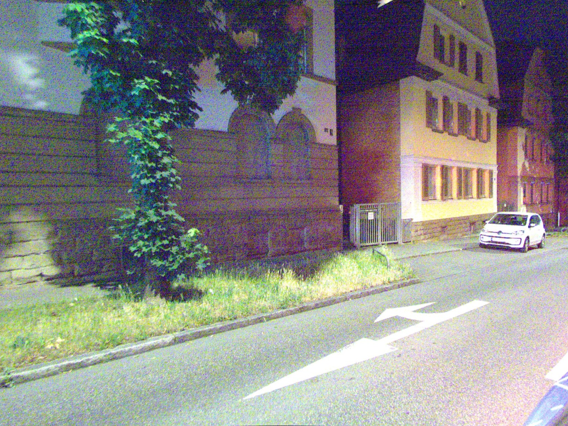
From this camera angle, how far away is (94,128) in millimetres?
6959

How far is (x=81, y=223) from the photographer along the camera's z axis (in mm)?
6675

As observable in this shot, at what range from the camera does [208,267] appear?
8072 millimetres

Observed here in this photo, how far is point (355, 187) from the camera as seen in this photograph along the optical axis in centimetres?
1700

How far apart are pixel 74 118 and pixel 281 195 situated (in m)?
5.29

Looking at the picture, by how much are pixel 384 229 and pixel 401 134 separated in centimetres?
399

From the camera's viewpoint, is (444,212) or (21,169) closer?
(21,169)

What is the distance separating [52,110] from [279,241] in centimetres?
592

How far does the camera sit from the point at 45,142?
248 inches

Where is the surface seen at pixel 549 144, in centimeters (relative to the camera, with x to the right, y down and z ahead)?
(2053, -510, 2728)

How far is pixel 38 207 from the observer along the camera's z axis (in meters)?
6.27

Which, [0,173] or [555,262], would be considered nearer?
[0,173]

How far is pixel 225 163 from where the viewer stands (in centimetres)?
873

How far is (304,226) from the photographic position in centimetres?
1056

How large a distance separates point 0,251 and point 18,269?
0.41m

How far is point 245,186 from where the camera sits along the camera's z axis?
9.14 metres

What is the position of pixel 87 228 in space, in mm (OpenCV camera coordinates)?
(-3739, 282, 6699)

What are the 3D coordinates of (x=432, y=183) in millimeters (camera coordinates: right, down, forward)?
(6951, -1320, 16447)

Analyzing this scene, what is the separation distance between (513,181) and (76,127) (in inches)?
1002

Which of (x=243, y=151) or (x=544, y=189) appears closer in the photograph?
(x=243, y=151)

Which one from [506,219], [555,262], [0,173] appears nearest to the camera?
[0,173]

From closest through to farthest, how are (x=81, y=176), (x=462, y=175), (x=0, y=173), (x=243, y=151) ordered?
(x=0, y=173) → (x=81, y=176) → (x=243, y=151) → (x=462, y=175)

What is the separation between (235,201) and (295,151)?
263 cm
